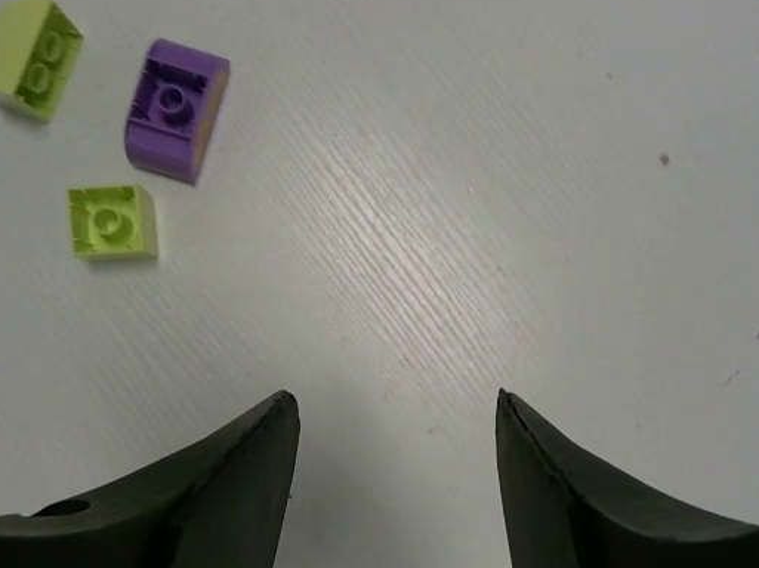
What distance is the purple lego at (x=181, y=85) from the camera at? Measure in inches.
Estimated at 10.9 inches.
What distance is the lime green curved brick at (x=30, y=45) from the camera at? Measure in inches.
Estimated at 9.9 inches.
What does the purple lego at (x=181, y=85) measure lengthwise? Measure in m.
I'd put the purple lego at (x=181, y=85) at 0.060 meters.
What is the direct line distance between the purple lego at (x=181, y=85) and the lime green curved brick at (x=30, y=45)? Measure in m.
Around 0.062 meters, point to point.
